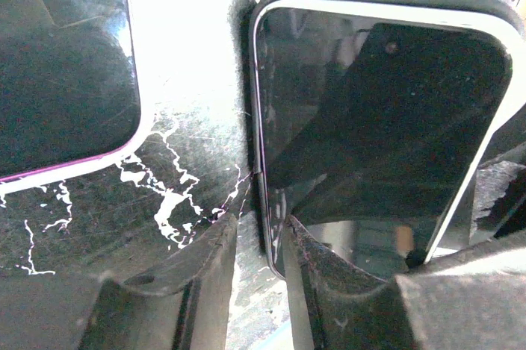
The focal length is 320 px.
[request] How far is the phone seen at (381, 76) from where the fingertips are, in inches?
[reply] 3.2 in
